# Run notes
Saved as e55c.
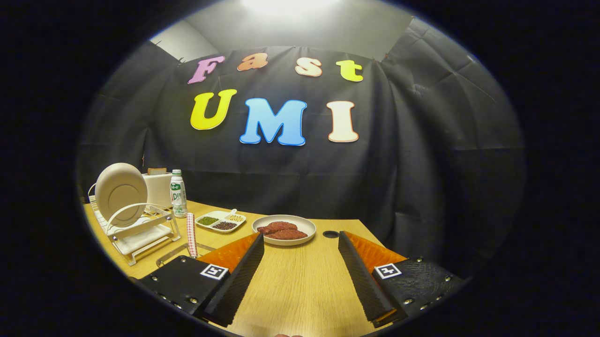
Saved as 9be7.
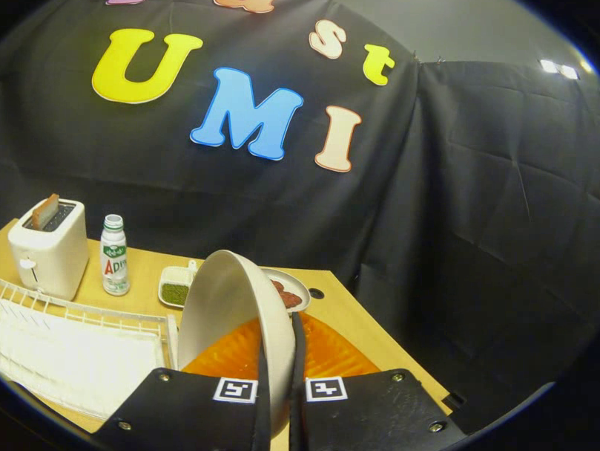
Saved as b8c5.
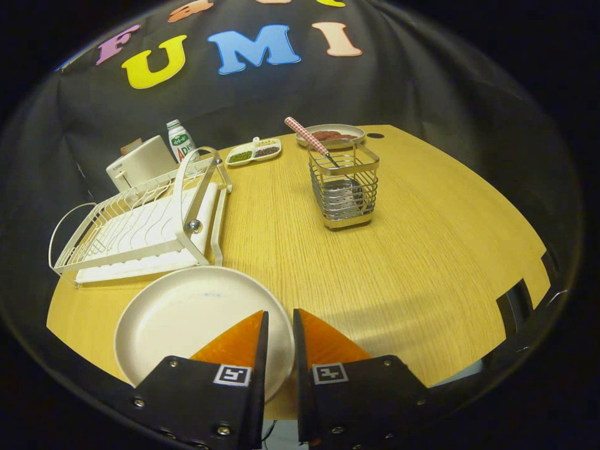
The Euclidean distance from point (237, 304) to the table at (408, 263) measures 0.191 metres.
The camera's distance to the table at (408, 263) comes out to 0.202 metres.
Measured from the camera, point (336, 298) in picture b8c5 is 0.184 metres away.
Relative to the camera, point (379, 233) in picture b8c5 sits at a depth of 0.247 metres.
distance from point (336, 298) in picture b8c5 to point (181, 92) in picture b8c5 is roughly 0.918 metres
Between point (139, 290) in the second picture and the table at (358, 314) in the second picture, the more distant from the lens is the table at (358, 314) in the second picture.
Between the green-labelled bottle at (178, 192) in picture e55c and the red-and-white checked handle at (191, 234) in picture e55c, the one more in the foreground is the red-and-white checked handle.
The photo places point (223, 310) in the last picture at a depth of 0.180 metres.
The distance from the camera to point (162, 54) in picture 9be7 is 0.443 metres.
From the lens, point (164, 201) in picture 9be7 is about 0.670 metres away.
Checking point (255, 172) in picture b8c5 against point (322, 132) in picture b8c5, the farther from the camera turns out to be point (322, 132) in picture b8c5.
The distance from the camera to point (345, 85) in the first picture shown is 0.777 metres.
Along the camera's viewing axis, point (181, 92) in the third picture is 0.531 metres out.
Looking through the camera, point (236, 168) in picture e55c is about 0.742 metres away.
